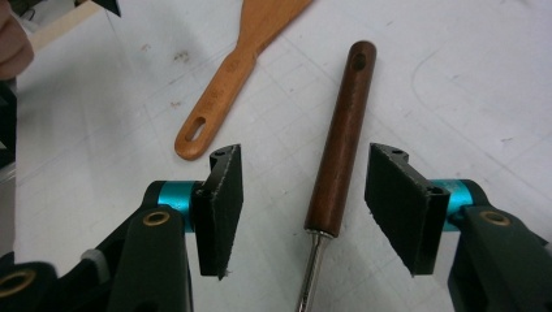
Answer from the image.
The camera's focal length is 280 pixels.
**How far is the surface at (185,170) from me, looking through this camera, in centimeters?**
18.9

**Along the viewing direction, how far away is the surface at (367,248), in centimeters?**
13.6

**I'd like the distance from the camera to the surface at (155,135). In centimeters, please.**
21.2

